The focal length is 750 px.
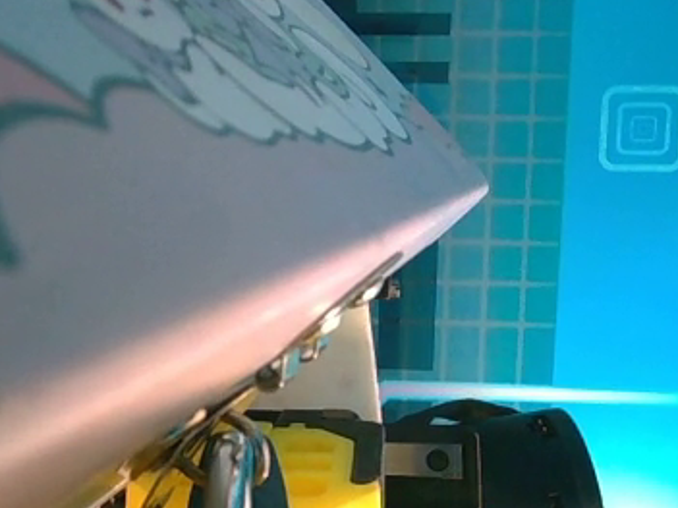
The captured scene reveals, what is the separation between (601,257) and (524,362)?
0.385ft

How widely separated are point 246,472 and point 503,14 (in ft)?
2.28

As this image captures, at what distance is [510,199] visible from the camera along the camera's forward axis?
720 mm

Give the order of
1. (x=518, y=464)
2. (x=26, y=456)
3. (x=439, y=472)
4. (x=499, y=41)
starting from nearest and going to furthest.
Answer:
(x=26, y=456), (x=439, y=472), (x=518, y=464), (x=499, y=41)

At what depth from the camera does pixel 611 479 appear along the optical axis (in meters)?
0.73

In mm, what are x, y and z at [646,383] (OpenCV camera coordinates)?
(279, 120, 728)

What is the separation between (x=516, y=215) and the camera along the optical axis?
2.362 ft

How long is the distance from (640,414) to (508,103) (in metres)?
0.31

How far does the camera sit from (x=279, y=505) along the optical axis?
8.6 centimetres

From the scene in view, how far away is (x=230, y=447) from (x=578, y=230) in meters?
0.68

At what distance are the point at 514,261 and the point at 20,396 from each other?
0.70m

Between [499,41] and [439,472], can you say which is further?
[499,41]

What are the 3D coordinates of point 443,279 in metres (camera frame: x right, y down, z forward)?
(0.094, 0.024, 0.717)

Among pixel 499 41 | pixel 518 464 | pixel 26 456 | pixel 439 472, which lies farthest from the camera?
pixel 499 41

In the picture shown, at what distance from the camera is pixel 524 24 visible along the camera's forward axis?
717 millimetres

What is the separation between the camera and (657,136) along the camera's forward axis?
726 mm

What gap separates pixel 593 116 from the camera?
2.371 feet

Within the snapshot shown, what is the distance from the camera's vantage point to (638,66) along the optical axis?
724mm

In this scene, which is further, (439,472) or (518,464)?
(518,464)

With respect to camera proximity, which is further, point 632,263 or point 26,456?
point 632,263

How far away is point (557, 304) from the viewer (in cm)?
72.3

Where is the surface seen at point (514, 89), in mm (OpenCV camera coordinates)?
(156, -148, 718)

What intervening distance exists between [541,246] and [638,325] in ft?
0.37
